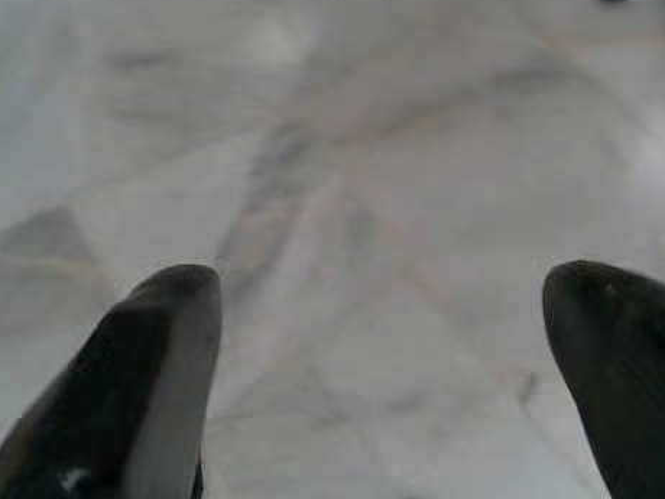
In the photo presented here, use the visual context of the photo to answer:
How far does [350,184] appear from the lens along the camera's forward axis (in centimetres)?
77.5

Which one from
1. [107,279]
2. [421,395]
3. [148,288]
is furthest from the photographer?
[107,279]

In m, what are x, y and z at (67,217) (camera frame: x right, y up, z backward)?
(-0.381, 0.046, -0.817)

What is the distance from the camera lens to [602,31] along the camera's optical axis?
0.848 metres

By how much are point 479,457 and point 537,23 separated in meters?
0.601

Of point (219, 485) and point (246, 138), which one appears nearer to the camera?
point (219, 485)

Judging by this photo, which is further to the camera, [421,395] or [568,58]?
[568,58]

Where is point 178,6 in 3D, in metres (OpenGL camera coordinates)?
(-0.234, 0.367, -0.871)

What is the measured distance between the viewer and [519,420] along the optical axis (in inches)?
25.23

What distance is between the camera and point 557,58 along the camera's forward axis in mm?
842

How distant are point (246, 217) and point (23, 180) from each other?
0.354 meters

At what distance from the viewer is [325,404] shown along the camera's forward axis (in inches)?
26.35

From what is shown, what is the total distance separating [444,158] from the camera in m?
0.792

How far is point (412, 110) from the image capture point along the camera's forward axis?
2.697 ft

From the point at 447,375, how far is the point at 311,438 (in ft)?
0.552

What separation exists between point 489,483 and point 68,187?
0.673m

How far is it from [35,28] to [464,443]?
0.861 metres

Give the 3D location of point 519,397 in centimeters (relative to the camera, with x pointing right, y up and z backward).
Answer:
(20.1, -16.0, -64.7)

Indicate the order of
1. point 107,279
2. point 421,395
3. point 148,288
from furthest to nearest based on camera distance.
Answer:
point 107,279 → point 421,395 → point 148,288

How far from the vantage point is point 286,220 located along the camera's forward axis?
0.761 meters

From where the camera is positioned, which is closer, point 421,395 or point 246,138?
point 421,395

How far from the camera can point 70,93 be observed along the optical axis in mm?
858

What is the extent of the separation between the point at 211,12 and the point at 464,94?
15.41 inches
